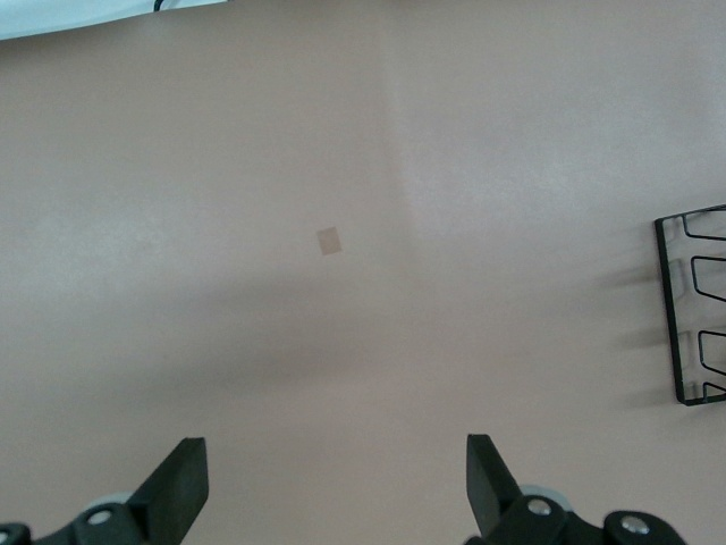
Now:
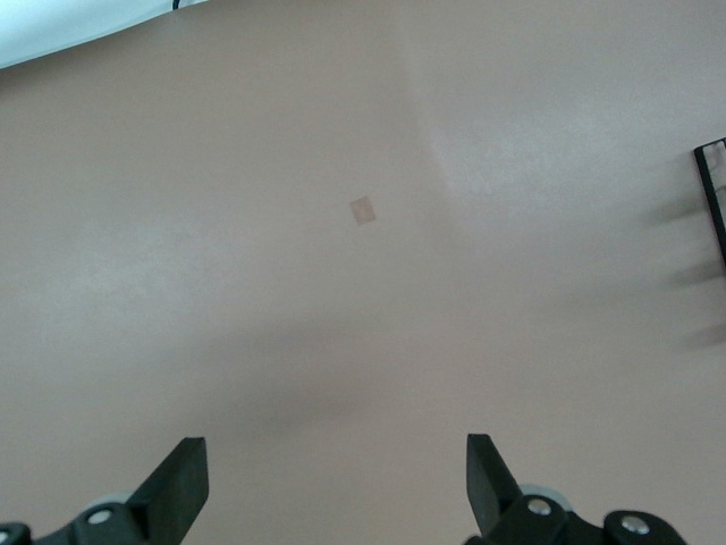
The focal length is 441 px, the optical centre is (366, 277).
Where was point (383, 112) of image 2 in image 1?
[360, 146]
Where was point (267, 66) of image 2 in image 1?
[246, 83]
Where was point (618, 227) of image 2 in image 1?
[575, 286]
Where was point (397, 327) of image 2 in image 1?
[351, 359]
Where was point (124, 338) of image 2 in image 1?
[74, 342]
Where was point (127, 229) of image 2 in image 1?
[86, 232]
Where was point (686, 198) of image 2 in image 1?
[642, 266]
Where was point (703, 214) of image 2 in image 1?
[656, 283]
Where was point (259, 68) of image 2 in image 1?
[237, 84]
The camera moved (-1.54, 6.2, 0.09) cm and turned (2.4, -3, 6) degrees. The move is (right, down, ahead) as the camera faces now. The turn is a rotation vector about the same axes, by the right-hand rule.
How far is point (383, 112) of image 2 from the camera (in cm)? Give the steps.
Match in image 1: (360, 146)
Lens distortion: small
Corrected for the turn = (360, 146) rotated by (-2.4, 3, -6) degrees = (370, 166)
Parallax in y = 166 - 112 = 54 px
Pixels from centre = 166 - 277 = -111 px
Depth = (focal length * move down - pixels from centre * move ahead) / parallax = (441 * 6.2 - (-111) * 0.09) / 54 = (2734.2 - (-9.99)) / 54 = 2744.19 / 54 = 50.8 cm
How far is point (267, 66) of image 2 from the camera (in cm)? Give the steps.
Match in image 1: (246, 83)
Lens distortion: small
Corrected for the turn = (246, 83) rotated by (-2.4, 3, -6) degrees = (254, 119)
Parallax in y = 119 - 66 = 53 px
Pixels from centre = 119 - 277 = -158 px
Depth = (focal length * move down - pixels from centre * move ahead) / parallax = (441 * 6.2 - (-158) * 0.09) / 53 = (2734.2 - (-14.22)) / 53 = 2748.42 / 53 = 51.9 cm
